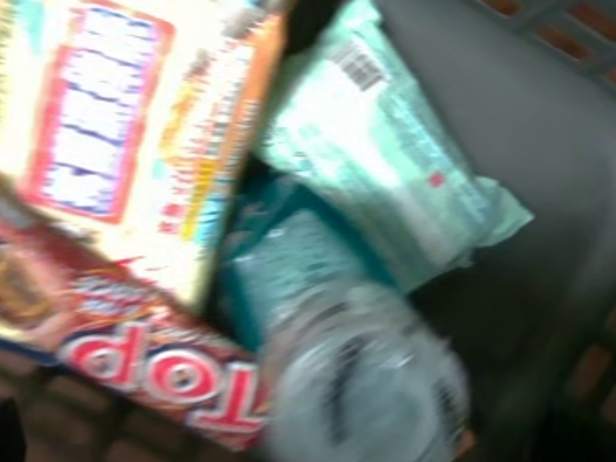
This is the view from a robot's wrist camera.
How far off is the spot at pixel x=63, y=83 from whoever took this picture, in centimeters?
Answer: 19.8 centimeters
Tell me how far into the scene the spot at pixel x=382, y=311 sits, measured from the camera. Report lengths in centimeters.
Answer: 8.9 centimeters
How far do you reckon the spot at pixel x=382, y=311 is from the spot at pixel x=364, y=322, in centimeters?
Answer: 0.5 centimeters
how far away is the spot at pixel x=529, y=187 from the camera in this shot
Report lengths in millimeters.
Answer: 260 millimeters
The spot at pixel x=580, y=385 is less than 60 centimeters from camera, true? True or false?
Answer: true
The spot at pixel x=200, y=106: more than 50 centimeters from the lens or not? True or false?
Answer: false
